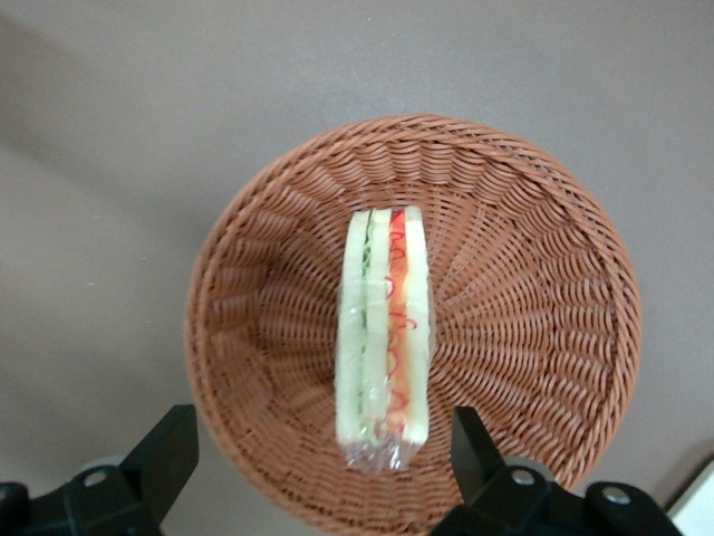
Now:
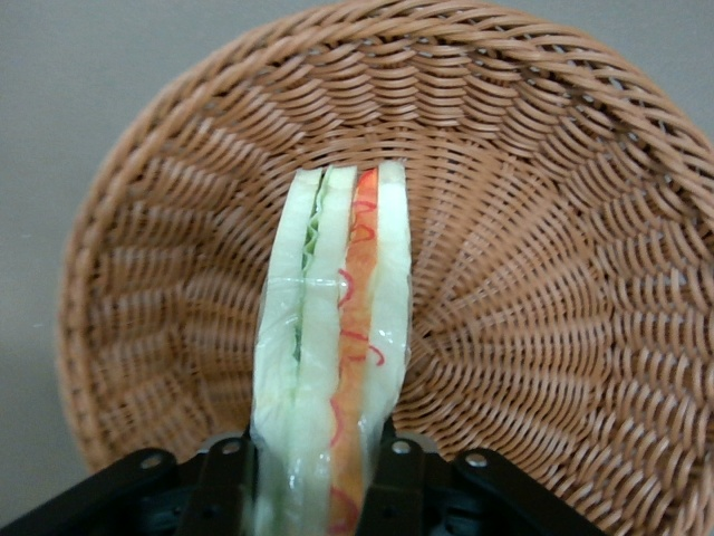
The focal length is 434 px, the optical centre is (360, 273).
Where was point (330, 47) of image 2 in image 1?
[368, 145]
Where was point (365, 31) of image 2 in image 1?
[390, 138]
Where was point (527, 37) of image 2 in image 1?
[490, 140]
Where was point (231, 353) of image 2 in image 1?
[292, 338]
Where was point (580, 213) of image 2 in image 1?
[530, 241]
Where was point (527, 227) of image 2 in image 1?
[494, 251]
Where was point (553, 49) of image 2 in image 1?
[506, 147]
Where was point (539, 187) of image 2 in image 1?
[502, 223]
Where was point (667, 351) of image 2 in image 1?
[585, 331]
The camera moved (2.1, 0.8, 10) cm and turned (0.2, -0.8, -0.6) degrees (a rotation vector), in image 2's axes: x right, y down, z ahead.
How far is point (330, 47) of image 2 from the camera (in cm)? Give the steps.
Same point in image 1: (368, 145)
Lens distortion: small
Corrected for the turn = (368, 145) rotated by (-0.2, 0.8, 0.6) degrees = (375, 147)
Disparity in y = 147 − 47 = 100 px
Pixels from centre = 147 − 273 = -126 px
Depth = (focal length × move down − pixels from centre × move ahead) ÷ disparity = (434 × 0.8 − (-126) × 10) ÷ 100 = (347.2 − (-1260)) ÷ 100 = 1607.2 ÷ 100 = 16.1 cm
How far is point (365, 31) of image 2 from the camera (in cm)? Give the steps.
Same point in image 1: (390, 138)
Lens distortion: small
Corrected for the turn = (390, 138) rotated by (-0.2, 0.8, 0.6) degrees = (397, 140)
Disparity in y = 140 − 31 = 109 px
Pixels from centre = 140 − 273 = -133 px
Depth = (focal length × move down − pixels from centre × move ahead) ÷ disparity = (434 × 0.8 − (-133) × 10) ÷ 109 = (347.2 − (-1330)) ÷ 109 = 1677.2 ÷ 109 = 15.4 cm
